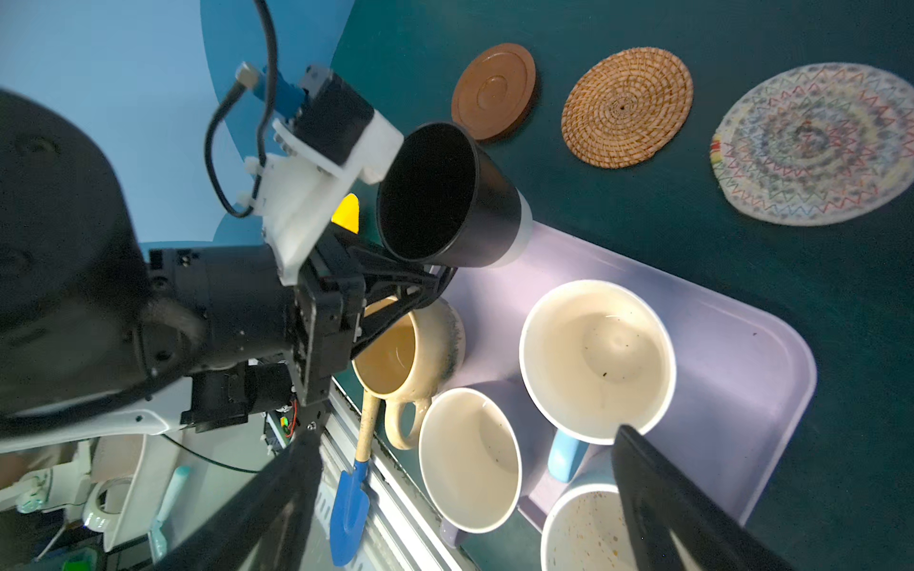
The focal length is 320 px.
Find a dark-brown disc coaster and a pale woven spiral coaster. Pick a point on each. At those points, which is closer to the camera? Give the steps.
Dark-brown disc coaster: at (494, 92), depth ≈ 37.4 cm
Pale woven spiral coaster: at (810, 143), depth ≈ 21.8 cm
Comparison: 21.8 < 37.4
Closer: pale woven spiral coaster
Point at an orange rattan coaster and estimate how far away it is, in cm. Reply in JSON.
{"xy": [627, 106], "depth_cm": 29.0}
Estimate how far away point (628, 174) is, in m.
0.28
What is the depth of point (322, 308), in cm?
14.9
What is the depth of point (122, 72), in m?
0.46
